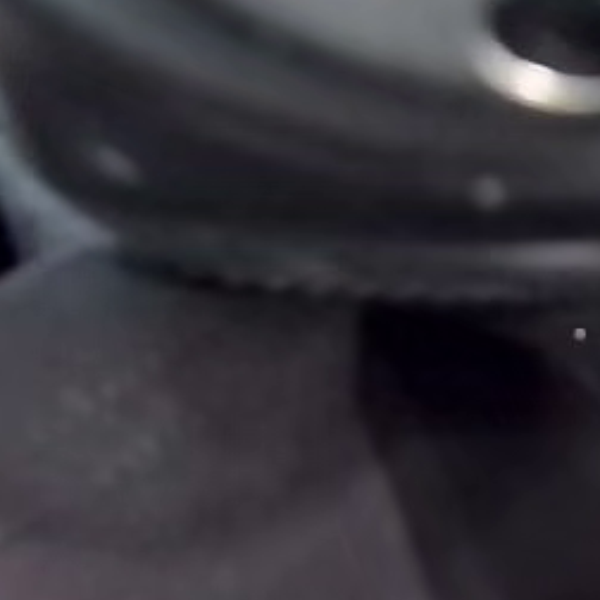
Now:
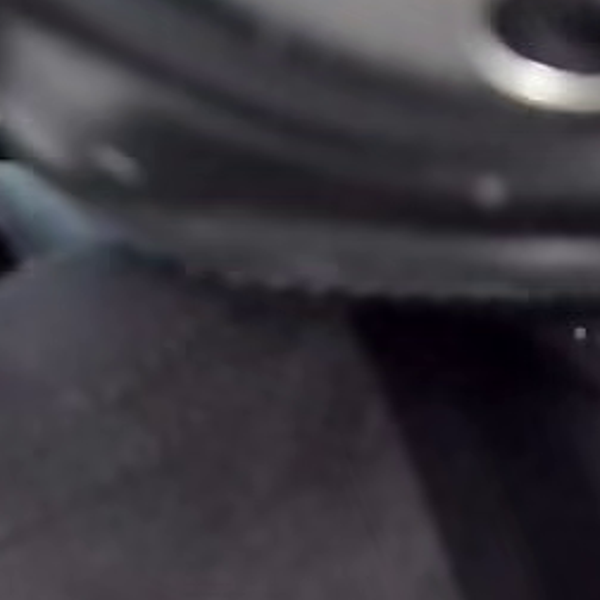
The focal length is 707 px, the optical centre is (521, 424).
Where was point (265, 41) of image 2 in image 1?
on the gripper
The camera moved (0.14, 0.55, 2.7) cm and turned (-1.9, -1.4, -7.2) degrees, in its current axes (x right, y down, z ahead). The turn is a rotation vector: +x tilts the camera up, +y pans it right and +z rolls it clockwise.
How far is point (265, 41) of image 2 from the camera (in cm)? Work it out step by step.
Same point in image 1: it moves with the camera, so can't triangulate
Depth ≈ 5.0 cm
